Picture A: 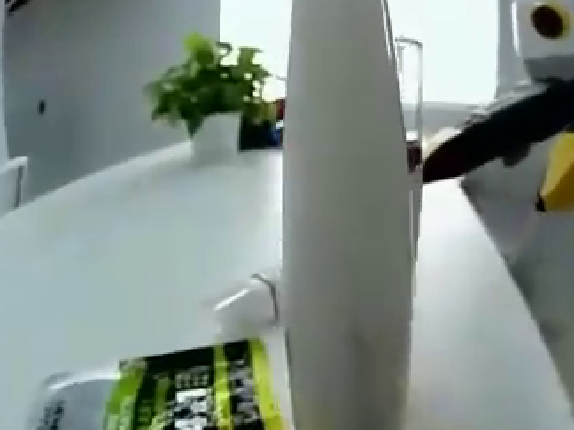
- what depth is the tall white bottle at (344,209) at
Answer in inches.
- 2.7 in
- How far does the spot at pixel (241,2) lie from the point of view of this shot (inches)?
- 84.5 in
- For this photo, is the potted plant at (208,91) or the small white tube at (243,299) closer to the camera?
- The small white tube
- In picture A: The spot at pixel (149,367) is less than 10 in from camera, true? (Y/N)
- Y
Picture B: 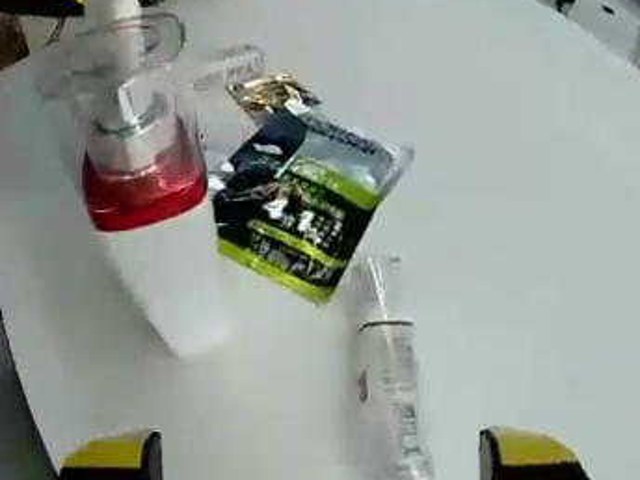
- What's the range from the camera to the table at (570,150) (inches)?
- 13.8 in
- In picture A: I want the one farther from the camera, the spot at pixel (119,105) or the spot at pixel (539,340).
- The spot at pixel (119,105)
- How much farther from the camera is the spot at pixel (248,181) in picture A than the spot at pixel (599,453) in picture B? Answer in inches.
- 20.8 in
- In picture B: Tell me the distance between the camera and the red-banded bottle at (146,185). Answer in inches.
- 3.9 in
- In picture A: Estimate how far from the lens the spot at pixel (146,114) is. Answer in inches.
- 95.2 in
